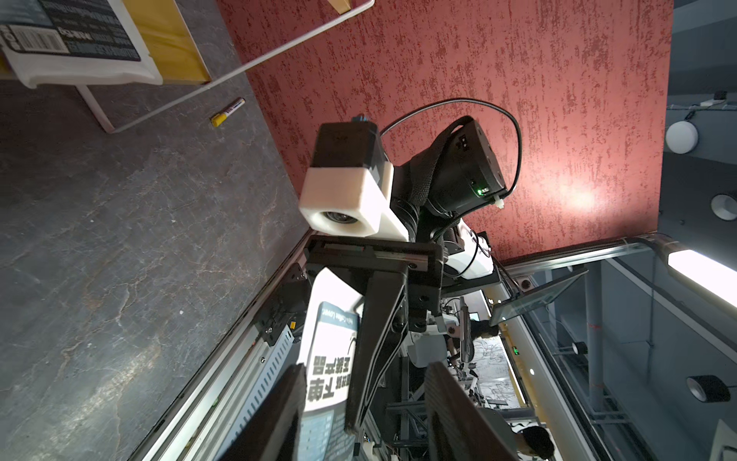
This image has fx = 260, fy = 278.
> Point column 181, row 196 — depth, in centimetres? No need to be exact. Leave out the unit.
41
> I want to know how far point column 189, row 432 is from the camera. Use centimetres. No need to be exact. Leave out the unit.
34
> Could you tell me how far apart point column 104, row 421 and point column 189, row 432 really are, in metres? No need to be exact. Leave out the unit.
0.11
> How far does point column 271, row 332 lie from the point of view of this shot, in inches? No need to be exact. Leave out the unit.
20
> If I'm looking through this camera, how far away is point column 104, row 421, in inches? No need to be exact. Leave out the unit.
11
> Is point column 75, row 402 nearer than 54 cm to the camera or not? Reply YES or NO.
YES
